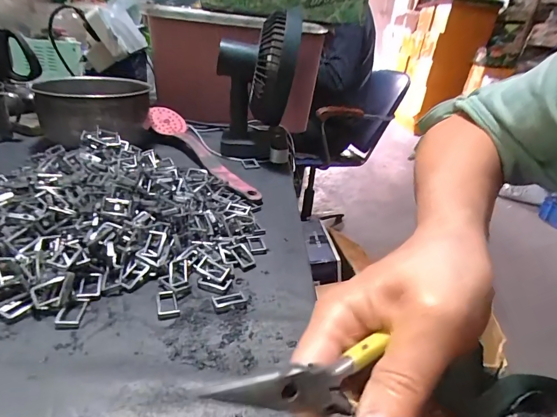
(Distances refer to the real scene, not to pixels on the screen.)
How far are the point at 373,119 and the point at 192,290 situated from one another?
134.3 cm

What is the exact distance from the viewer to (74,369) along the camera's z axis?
0.227 metres

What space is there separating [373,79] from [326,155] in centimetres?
37.9

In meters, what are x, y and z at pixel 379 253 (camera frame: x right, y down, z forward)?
(0.558, 0.248, 2.062)

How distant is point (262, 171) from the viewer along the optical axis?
1.795 feet

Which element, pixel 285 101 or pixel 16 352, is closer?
pixel 16 352

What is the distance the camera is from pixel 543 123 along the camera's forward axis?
263 millimetres

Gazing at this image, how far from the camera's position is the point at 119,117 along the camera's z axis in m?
0.545

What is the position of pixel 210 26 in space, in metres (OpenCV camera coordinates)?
(-0.117, -0.315, 0.638)

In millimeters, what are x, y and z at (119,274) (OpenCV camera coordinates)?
(-131, 54, 307)

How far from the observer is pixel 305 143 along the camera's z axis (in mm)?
1391

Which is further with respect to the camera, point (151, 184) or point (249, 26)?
point (249, 26)

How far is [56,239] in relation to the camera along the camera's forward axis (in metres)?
0.302

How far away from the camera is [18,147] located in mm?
577

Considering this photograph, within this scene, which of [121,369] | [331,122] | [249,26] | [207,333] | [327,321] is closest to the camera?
[327,321]

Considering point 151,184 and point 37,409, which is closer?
point 37,409

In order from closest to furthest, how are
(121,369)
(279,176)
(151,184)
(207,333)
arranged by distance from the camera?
(121,369)
(207,333)
(151,184)
(279,176)

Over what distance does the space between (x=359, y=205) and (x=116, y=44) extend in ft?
5.518

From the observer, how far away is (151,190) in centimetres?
37.4

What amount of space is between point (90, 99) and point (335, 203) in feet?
6.313

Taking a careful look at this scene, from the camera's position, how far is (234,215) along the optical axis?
0.405 metres

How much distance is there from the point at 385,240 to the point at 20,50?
1901 mm

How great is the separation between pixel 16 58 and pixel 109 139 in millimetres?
296
